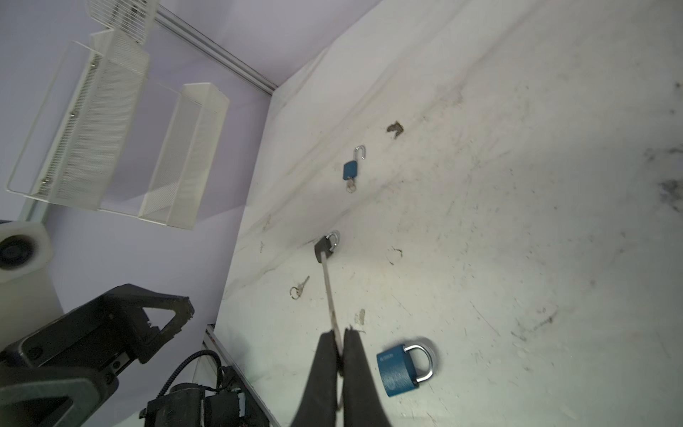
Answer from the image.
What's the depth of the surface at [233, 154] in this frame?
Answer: ~0.741 m
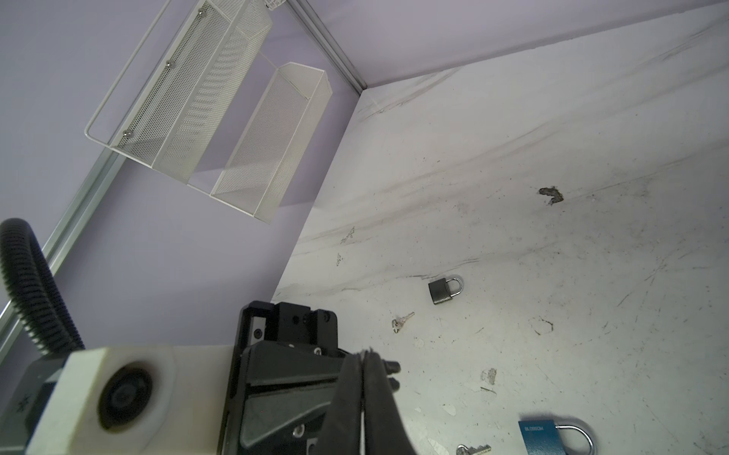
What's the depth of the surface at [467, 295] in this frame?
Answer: ~0.378 m
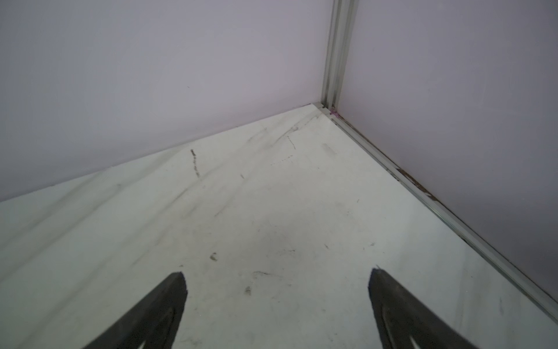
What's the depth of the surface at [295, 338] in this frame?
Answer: ~0.185 m
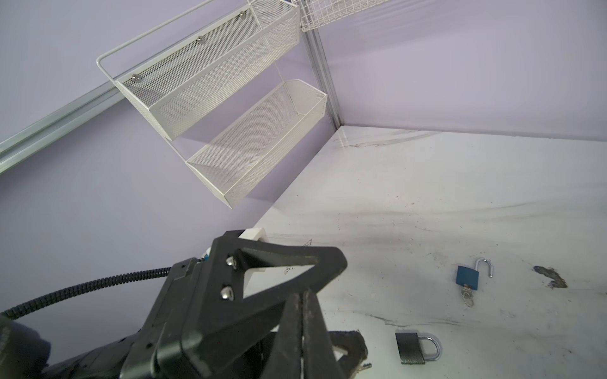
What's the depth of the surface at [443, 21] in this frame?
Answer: ~0.420 m
